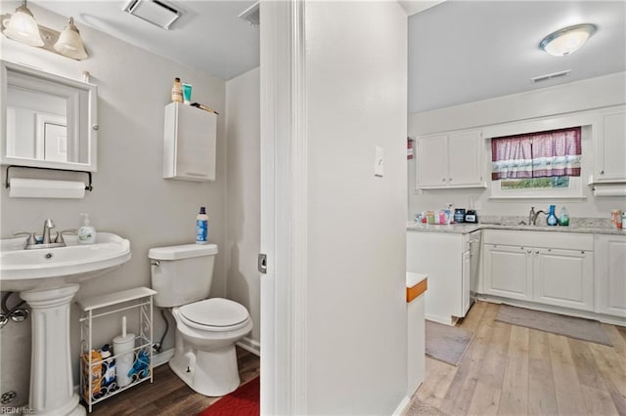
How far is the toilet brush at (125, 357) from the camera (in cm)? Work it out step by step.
Opposite edges: (123, 335), (123, 387)
Actual span across the view ≈ 30.4 cm
Span in pixels = 387 - 335 = 52 px
Focal length ≈ 290 px
Depth = focal length * actual span / span in pixels = 290 * 30.4 / 52 = 169.5 cm
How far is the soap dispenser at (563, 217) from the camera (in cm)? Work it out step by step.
Opposite edges: (564, 206), (564, 226)
Actual span across the view ≈ 20.8 cm
Span in pixels = 226 - 206 = 20 px
Depth = focal length * actual span / span in pixels = 290 * 20.8 / 20 = 301.6 cm
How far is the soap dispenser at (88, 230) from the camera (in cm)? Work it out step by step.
Opposite edges: (86, 213), (86, 244)
Actual span across the view ≈ 17.3 cm
Span in pixels = 244 - 213 = 31 px
Depth = focal length * actual span / span in pixels = 290 * 17.3 / 31 = 161.8 cm
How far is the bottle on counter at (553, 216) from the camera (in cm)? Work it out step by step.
Opposite edges: (552, 204), (552, 226)
Actual span across the view ≈ 23.3 cm
Span in pixels = 226 - 204 = 22 px
Depth = focal length * actual span / span in pixels = 290 * 23.3 / 22 = 307.1 cm
